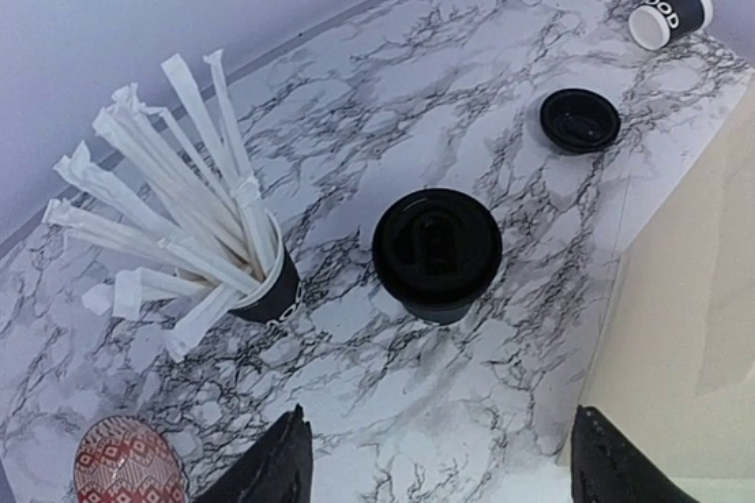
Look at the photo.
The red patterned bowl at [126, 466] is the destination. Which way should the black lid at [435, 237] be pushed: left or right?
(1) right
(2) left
(2)
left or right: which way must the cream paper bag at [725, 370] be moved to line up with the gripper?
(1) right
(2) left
(2)
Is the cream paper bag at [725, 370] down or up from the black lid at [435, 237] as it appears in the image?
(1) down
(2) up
(1)
